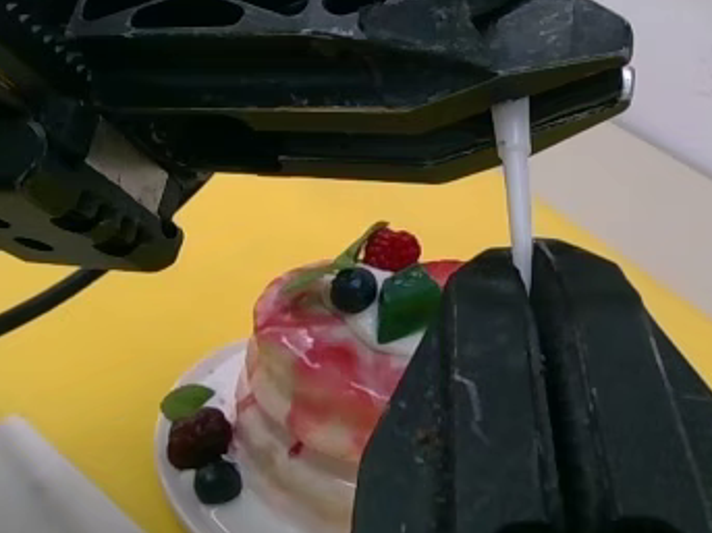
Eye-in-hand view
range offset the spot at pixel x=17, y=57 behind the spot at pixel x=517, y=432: 44 mm.
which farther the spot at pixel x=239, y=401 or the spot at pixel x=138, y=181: The spot at pixel x=239, y=401.
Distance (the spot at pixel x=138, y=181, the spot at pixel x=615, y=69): 73 mm.
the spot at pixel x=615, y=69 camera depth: 96 mm.
